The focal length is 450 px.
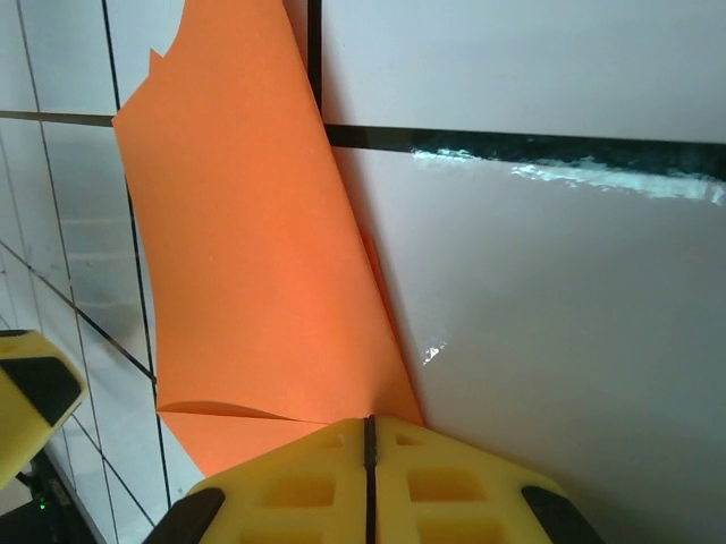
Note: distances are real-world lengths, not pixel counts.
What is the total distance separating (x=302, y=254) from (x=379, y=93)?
0.036 meters

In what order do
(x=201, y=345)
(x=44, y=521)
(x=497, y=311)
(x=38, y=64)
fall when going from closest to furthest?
(x=497, y=311), (x=201, y=345), (x=38, y=64), (x=44, y=521)

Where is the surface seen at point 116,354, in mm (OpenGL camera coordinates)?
(-118, -37, -212)

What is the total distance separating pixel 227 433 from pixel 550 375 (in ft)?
0.345

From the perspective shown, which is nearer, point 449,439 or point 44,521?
point 449,439

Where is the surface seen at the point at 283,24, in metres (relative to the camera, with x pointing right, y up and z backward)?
(-0.015, 0.048, -0.084)

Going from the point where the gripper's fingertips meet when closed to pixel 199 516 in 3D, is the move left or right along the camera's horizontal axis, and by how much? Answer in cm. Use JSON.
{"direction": "left", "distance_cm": 2.3}

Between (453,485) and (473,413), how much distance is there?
0.013m

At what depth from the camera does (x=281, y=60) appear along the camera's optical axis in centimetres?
8.6

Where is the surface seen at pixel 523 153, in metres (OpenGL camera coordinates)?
(0.022, 0.017, -0.062)

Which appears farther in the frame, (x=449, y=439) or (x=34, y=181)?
(x=34, y=181)

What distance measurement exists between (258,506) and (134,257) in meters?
0.136

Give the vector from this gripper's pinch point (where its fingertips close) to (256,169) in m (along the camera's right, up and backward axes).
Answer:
(-0.026, 0.058, -0.006)

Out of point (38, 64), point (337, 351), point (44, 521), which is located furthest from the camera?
point (44, 521)

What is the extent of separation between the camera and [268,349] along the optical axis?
11.3cm

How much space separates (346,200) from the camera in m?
0.085

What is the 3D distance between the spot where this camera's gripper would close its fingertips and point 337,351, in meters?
0.020

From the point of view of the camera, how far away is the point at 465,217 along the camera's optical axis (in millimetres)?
70

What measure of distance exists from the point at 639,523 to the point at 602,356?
24 millimetres

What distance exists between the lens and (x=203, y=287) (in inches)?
5.05

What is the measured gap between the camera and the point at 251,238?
4.21 inches

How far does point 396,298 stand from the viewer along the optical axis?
0.275ft

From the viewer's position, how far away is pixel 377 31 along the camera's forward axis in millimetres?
74

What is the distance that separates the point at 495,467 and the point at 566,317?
2.6 centimetres

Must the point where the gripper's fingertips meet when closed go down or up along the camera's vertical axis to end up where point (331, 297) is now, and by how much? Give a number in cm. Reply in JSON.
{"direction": "up", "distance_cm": 3.0}

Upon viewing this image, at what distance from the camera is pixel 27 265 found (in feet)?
1.022

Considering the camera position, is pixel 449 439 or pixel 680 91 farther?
pixel 449 439
